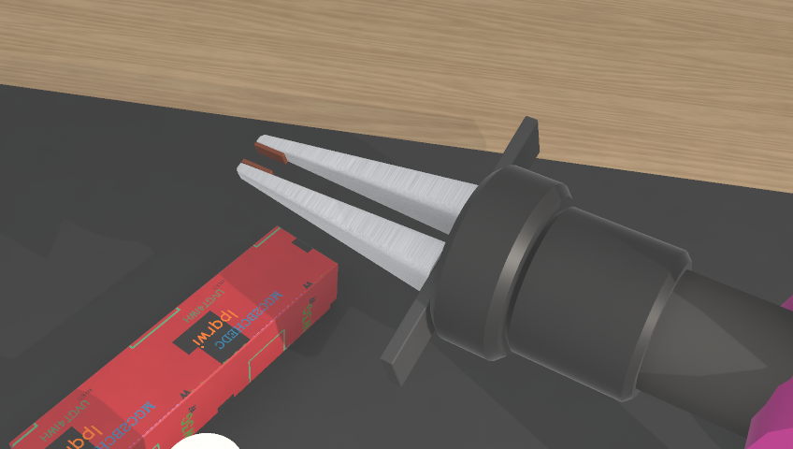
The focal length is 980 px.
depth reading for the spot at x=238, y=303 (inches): 22.0
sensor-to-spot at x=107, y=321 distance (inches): 23.2
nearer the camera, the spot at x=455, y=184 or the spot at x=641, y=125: spot at x=455, y=184
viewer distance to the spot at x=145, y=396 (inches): 20.1
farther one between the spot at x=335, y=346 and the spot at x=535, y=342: spot at x=335, y=346
